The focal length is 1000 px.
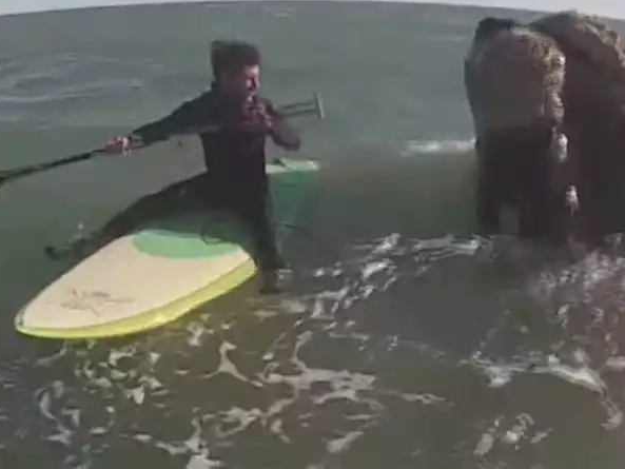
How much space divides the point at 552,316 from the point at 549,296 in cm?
21

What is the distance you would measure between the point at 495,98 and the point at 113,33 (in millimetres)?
7517

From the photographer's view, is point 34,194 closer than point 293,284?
No

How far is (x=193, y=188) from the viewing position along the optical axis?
22.0ft

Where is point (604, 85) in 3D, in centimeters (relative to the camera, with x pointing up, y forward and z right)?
(93, 623, 182)

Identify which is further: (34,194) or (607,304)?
(34,194)

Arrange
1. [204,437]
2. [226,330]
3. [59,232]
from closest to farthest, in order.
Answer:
[204,437]
[226,330]
[59,232]

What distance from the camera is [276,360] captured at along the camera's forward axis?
18.4 ft

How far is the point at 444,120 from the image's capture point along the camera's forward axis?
948cm

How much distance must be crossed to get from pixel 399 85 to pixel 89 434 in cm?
648

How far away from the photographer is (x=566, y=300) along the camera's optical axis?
613cm

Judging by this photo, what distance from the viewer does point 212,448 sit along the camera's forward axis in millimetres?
4899

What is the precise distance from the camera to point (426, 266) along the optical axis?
6.64 meters

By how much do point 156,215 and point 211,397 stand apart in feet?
5.88

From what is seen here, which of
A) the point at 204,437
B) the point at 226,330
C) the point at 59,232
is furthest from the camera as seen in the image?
the point at 59,232

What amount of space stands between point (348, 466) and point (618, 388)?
1629 mm

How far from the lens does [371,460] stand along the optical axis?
4808 mm

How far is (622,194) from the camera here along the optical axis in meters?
6.48

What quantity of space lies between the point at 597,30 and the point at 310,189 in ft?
7.63

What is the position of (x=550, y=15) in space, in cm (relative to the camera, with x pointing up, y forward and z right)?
(142, 646, 154)

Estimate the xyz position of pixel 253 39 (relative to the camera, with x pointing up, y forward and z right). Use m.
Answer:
(1.91, 9.82, -0.58)

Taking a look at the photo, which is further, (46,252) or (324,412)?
(46,252)

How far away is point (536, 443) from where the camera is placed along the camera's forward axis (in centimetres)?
496
